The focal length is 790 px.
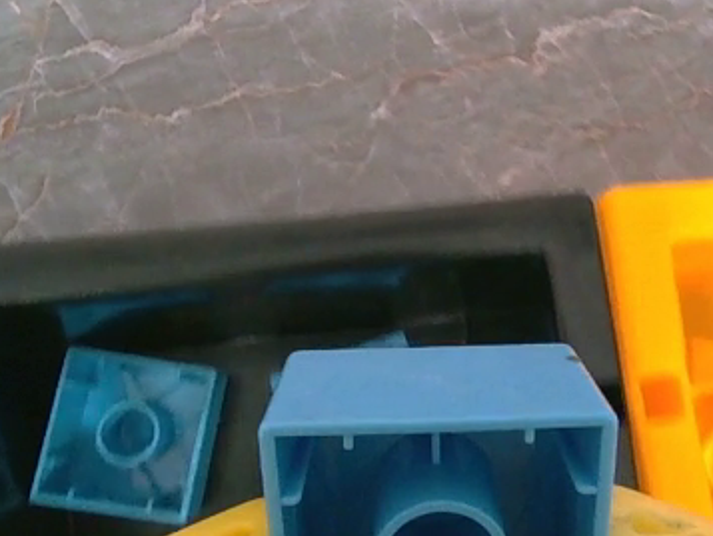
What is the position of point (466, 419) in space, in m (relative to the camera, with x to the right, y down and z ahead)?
(0.010, 0.013, 0.068)

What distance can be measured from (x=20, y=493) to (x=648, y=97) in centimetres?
18.3

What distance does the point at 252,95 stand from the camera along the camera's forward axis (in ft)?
0.69

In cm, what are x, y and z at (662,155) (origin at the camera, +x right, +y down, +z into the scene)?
(8.5, -3.2, 21.1)

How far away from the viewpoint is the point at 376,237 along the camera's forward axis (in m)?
0.12

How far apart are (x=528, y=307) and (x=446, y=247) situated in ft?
0.07

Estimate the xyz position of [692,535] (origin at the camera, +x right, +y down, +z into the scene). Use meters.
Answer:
(0.033, 0.027, 0.075)

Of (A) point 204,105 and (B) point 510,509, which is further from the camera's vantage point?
(A) point 204,105

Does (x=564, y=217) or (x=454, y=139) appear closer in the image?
(x=564, y=217)

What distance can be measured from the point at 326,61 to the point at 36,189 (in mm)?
81

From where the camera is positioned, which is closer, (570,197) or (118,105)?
(570,197)

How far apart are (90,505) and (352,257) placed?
8.4cm

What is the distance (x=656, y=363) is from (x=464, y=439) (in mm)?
57

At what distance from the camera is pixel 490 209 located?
0.417ft

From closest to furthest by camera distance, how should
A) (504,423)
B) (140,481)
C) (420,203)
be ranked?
(504,423), (140,481), (420,203)

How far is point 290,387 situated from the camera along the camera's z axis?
0.257 feet

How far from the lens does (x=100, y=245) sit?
0.12m

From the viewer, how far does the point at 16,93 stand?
211 mm

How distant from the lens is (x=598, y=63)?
215mm

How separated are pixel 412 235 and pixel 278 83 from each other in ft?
0.33

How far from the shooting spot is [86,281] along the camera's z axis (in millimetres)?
123

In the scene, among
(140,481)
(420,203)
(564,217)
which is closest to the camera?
(564,217)

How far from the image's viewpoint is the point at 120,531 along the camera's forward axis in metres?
0.19
